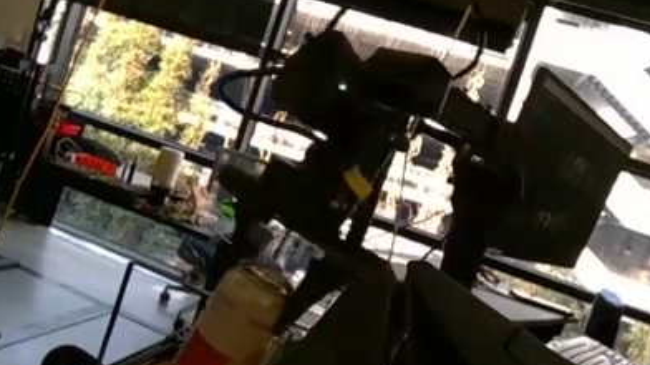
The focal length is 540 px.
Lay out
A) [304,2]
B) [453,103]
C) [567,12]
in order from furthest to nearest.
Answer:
[304,2] > [567,12] > [453,103]

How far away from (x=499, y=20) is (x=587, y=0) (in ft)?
1.666

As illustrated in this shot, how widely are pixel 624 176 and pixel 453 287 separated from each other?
140.17 inches

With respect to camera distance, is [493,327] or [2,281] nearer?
[493,327]

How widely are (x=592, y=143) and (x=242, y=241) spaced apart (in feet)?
3.376

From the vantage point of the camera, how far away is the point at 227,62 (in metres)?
3.632

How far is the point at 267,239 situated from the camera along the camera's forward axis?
46.6cm

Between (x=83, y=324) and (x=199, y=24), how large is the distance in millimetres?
2056

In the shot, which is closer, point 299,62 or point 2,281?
point 299,62

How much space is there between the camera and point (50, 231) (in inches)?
154.33

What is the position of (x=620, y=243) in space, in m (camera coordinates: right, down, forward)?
(1.798, 0.367, 3.177)

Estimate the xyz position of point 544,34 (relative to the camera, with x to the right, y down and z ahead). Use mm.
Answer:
(1356, -915, 3266)

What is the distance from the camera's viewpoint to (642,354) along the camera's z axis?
3.134 m

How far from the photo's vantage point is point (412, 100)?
0.481 m

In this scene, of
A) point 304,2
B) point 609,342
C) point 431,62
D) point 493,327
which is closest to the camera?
point 493,327

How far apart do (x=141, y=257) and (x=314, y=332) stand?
12.368 feet

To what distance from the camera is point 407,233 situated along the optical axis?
3132 mm

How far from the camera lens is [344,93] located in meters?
0.432

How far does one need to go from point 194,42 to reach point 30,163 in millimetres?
1569

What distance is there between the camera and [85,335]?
8.638 feet

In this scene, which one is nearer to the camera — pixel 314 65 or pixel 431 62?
pixel 314 65

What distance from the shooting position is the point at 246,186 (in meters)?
0.473

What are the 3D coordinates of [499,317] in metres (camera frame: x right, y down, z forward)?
(0.026, 0.020, 0.077)
